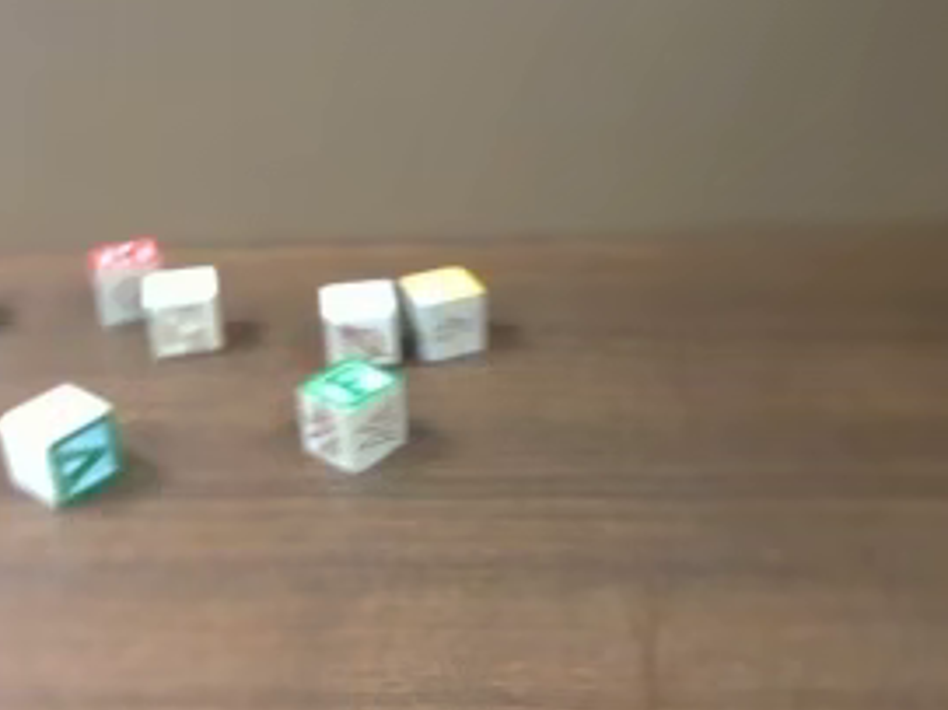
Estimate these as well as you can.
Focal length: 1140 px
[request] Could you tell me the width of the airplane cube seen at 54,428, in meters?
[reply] 0.042 meters
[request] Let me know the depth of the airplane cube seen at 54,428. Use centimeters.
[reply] 41.5 centimeters
